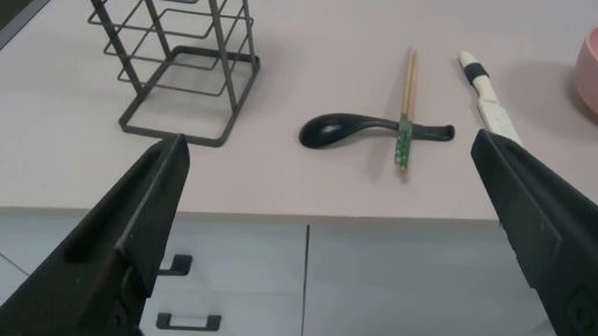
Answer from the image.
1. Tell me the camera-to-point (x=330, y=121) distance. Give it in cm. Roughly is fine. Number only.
39
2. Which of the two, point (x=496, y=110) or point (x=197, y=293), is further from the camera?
point (x=197, y=293)
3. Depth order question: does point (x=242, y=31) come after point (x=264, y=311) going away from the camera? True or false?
false
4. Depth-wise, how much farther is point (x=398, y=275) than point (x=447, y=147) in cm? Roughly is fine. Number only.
9
